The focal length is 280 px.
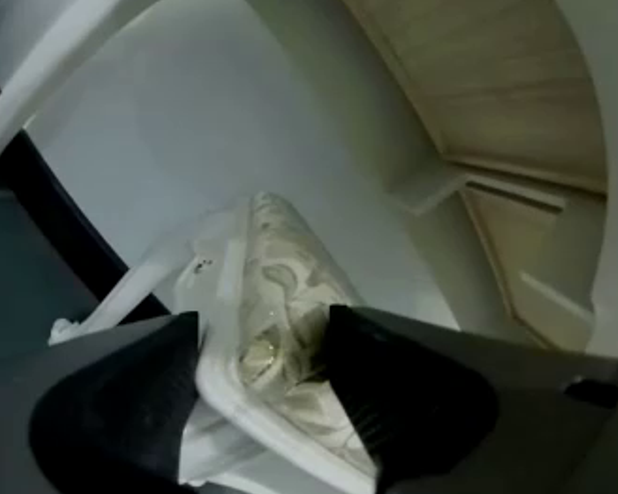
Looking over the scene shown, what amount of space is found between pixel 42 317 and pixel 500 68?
0.638 meters

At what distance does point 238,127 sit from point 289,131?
8.0 centimetres

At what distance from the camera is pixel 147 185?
40.8 cm

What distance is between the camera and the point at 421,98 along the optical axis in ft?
0.982

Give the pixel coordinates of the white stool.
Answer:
(274, 279)

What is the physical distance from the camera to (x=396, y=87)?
1.018ft

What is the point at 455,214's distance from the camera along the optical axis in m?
0.409

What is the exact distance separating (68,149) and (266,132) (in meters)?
0.345

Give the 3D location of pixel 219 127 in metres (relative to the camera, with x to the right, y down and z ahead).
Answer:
(-0.135, -0.181, 0.392)

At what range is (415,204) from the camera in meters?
0.338

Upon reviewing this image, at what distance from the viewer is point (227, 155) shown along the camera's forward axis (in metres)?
0.413

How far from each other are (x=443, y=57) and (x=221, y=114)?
31.3 cm

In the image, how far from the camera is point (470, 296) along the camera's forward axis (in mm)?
501

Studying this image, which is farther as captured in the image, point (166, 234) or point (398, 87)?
point (166, 234)

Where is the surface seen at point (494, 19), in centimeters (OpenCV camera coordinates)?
(13.6, -14.3, 14.2)

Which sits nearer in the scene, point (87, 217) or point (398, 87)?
point (398, 87)

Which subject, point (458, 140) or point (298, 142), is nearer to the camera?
point (458, 140)

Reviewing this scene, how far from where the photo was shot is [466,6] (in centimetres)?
15.0
